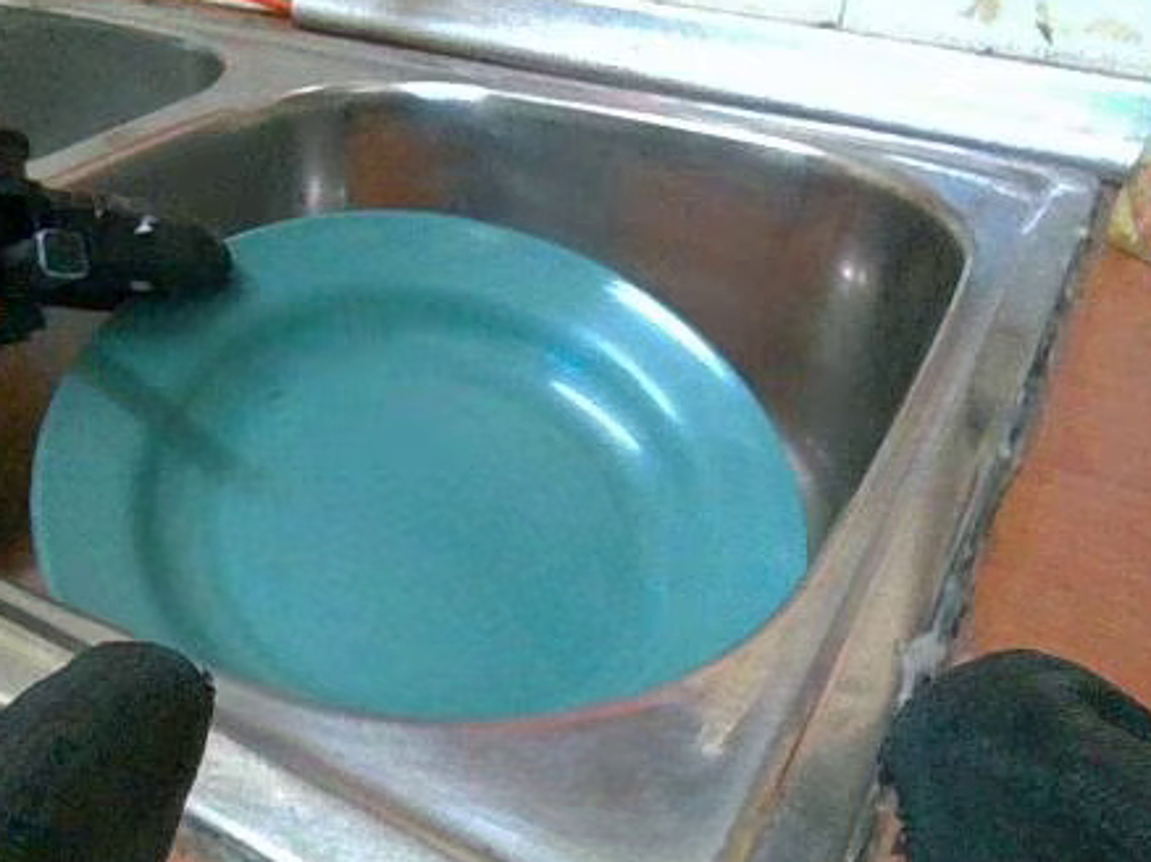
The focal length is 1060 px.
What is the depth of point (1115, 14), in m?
0.436
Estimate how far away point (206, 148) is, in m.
0.488
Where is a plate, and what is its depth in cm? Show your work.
Pixel: (427, 471)
Endpoints: (35, 466), (789, 466)
Span in the image = 789 - 35 = 754 px
Actual span ≈ 22.0 cm
Distance from the camera = focal length · actual span / span in the image = 1060 · 22.0 / 754 = 30.9 cm
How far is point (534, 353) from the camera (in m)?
0.368
